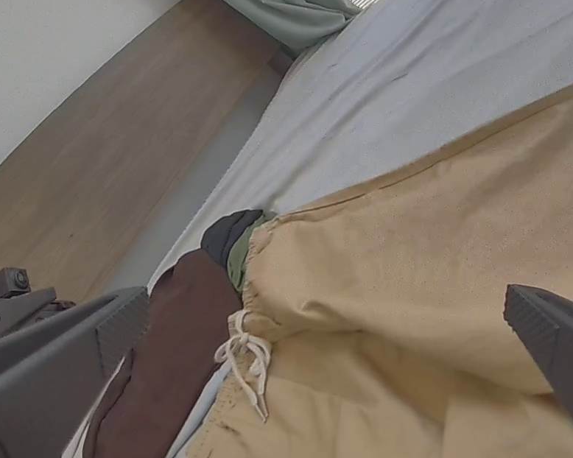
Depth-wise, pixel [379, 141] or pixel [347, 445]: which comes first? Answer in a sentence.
Pretty sure it's pixel [347, 445].
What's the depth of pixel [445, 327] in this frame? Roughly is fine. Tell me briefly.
22 centimetres, roughly.
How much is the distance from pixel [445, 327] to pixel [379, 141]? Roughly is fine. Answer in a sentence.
I'd say 33 centimetres.
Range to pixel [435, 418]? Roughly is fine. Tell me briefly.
Roughly 23 centimetres.
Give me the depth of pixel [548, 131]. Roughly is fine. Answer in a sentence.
Its depth is about 26 centimetres.
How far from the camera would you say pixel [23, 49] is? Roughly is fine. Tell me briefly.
Somewhere near 92 centimetres.
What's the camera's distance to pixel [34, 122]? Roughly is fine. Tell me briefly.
Roughly 93 centimetres from the viewpoint.
